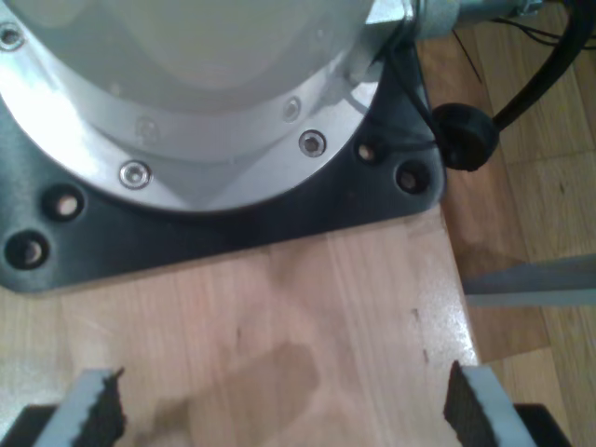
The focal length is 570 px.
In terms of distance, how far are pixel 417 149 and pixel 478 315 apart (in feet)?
2.866

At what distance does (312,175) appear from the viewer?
0.173 metres

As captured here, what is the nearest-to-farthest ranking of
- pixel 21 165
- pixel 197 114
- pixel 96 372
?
pixel 197 114, pixel 96 372, pixel 21 165

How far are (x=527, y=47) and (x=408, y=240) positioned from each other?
3.519 feet

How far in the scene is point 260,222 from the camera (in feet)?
0.542

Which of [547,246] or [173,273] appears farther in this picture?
[547,246]

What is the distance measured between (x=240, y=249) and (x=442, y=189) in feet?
0.253

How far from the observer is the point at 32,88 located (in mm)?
124

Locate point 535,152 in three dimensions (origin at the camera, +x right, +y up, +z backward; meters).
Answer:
(0.450, 0.144, -1.089)

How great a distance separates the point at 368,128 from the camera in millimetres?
177

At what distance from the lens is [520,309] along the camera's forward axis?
1.020 metres

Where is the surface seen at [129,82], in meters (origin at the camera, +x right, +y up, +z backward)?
(-0.026, 0.022, -0.087)

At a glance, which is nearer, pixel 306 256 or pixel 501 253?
pixel 306 256

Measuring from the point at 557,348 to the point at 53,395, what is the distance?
3.346ft

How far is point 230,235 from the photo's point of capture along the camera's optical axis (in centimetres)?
16.3

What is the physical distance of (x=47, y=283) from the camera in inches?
6.76

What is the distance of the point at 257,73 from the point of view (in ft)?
0.280

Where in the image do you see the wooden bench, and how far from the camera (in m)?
(280,307), 0.187 m
